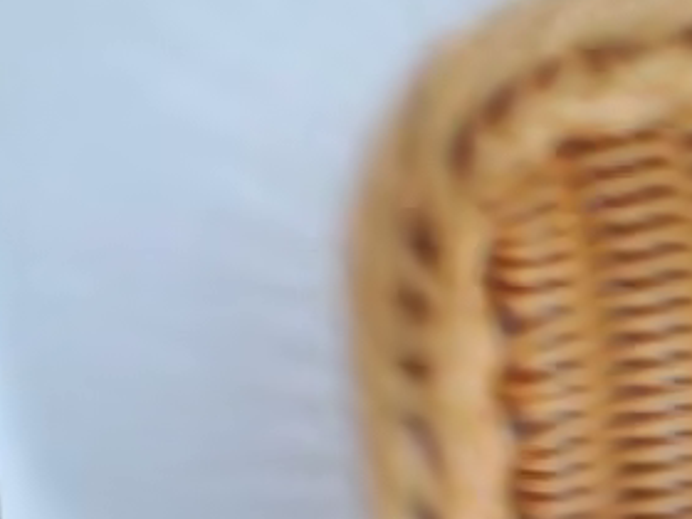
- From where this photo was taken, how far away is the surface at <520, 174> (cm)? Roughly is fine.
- ~22 cm
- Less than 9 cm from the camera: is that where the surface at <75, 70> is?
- no
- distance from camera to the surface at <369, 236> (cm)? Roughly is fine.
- ~23 cm
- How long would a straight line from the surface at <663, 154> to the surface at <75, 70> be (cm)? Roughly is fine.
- ~10 cm
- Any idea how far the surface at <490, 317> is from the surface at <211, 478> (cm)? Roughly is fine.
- ~6 cm
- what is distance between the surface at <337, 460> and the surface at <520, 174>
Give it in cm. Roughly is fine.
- ~7 cm
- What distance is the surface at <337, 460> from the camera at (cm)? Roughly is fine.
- ~25 cm
